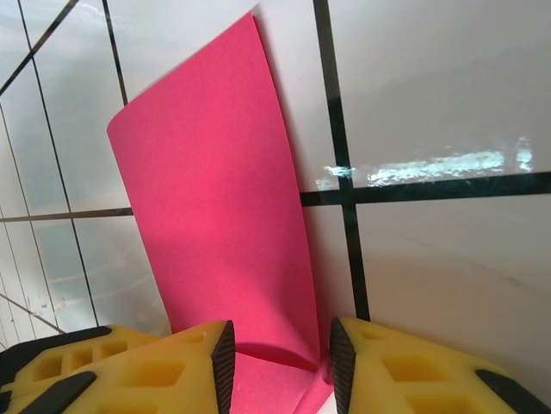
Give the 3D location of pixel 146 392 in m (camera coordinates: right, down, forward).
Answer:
(-0.022, 0.031, 0.058)

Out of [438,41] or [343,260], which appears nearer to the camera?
[438,41]

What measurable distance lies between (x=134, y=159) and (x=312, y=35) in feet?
0.320

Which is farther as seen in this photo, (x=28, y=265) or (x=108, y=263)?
(x=28, y=265)

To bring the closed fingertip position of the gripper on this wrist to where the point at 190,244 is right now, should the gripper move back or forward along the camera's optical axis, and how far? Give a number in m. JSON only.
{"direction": "forward", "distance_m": 0.040}

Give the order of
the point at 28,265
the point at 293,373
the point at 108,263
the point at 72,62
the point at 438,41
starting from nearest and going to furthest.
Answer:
the point at 438,41, the point at 293,373, the point at 72,62, the point at 108,263, the point at 28,265

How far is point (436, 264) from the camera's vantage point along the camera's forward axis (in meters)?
0.074

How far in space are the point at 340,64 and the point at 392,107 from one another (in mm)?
17

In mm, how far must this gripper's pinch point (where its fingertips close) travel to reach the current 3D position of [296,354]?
19

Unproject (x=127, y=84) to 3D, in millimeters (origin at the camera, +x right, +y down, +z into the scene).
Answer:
(-61, -52, 141)

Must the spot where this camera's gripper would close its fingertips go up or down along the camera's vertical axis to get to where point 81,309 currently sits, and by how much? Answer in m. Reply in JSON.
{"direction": "down", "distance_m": 0.036}

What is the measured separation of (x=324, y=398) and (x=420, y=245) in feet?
0.198

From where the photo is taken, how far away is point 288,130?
0.092 m

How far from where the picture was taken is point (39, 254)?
286 millimetres

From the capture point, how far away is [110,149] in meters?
0.162

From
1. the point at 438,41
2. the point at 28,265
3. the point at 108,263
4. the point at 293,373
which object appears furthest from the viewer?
the point at 28,265

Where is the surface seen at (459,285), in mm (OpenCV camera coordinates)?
(39, 16, 72)

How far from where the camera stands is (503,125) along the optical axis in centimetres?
6.1

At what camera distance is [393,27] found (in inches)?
2.75

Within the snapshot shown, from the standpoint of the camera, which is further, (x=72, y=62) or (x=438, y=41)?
(x=72, y=62)

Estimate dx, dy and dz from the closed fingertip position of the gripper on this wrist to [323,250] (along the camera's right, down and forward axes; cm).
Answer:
(1.1, -2.4, 0.0)

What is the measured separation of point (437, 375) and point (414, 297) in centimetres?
1.9

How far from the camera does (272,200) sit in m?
0.100

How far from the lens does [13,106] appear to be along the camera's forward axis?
0.249m

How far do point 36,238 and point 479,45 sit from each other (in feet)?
1.076

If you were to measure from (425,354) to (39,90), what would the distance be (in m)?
0.248

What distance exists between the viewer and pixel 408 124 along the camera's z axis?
0.072m
